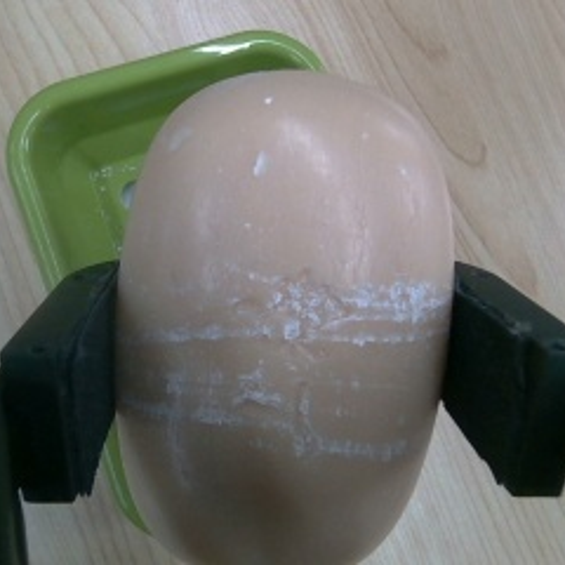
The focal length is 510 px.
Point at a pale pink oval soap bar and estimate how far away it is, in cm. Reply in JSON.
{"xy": [286, 274], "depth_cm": 7.7}
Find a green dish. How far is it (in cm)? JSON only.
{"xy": [85, 125], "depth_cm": 15.1}
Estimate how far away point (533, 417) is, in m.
0.070
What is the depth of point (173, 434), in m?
0.083
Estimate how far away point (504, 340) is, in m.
0.075
